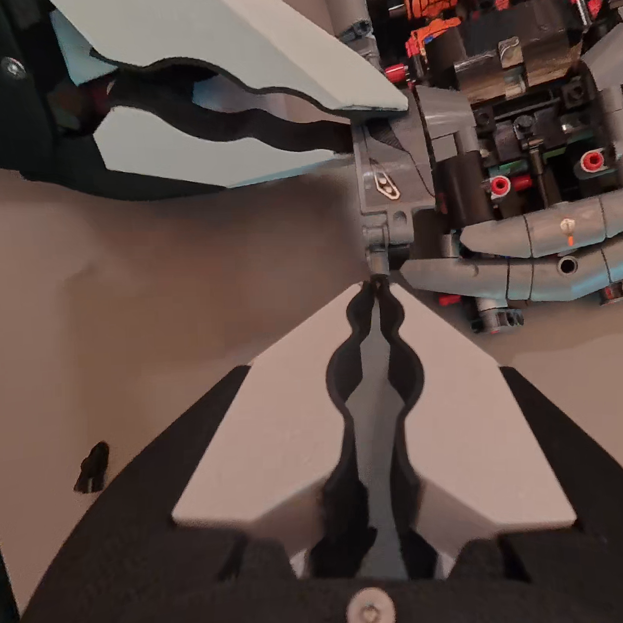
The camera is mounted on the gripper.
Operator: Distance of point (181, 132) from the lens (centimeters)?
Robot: That's 14.8 centimeters.
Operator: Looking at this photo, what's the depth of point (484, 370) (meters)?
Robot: The depth is 0.088 meters.
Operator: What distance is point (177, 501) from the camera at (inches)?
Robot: 2.7 inches or so.
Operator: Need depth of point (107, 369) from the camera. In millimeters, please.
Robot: I'd say 227 millimeters.
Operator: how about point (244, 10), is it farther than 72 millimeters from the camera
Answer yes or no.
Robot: yes
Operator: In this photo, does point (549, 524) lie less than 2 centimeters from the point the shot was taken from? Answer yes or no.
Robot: no
